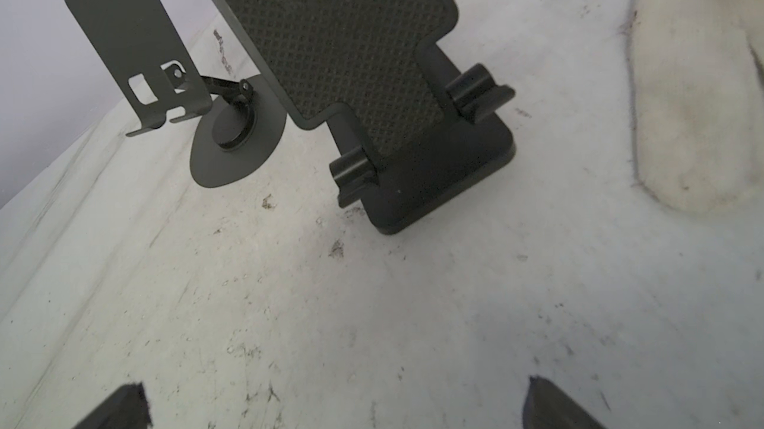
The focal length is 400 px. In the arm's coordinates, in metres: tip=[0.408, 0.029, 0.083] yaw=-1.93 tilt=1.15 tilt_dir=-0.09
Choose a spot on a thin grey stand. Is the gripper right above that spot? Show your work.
Thin grey stand: pixel (136, 38)
Spot straight below the gripper: (422, 423)
Gap right in the picture: about -0.099 m
Gap up in the picture: about 0.161 m
Picture right, in the arm's axes = (cos(yaw), sin(yaw)) = (cos(-1.93), sin(-1.93)) = (-0.352, -0.936)
Picture up, in the arm's axes = (-sin(yaw), cos(yaw)) = (0.936, -0.352)
Move = gap right * picture right + gap up * picture up = -0.099 * (-0.352, -0.936) + 0.161 * (0.936, -0.352) = (0.186, 0.036) m
Target = tip + move = (0.408, 0.029) + (0.186, 0.036) = (0.594, 0.065) m
Length of the move = sqrt(0.186^2 + 0.036^2) = 0.189 m
Lined up (within 0.02 m)? 0.189 >= 0.02, so no
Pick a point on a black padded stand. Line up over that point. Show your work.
Black padded stand: pixel (339, 13)
Spot straight below the gripper: (422, 423)
Gap right in the picture: about 0.016 m (as if seen from straight overhead; perspective puts the point's pixel left of the landing spot)
Gap up in the picture: about 0.108 m
Picture right, in the arm's axes = (cos(yaw), sin(yaw)) = (cos(-1.93), sin(-1.93)) = (-0.352, -0.936)
Picture up, in the arm's axes = (-sin(yaw), cos(yaw)) = (0.936, -0.352)
Move = gap right * picture right + gap up * picture up = 0.016 * (-0.352, -0.936) + 0.108 * (0.936, -0.352) = (0.095, -0.053) m
Target = tip + move = (0.408, 0.029) + (0.095, -0.053) = (0.503, -0.024) m
Length of the move = sqrt(0.095^2 + (-0.053)^2) = 0.109 m
Lined up before moving (within 0.02 m)? 0.109 >= 0.02, so no
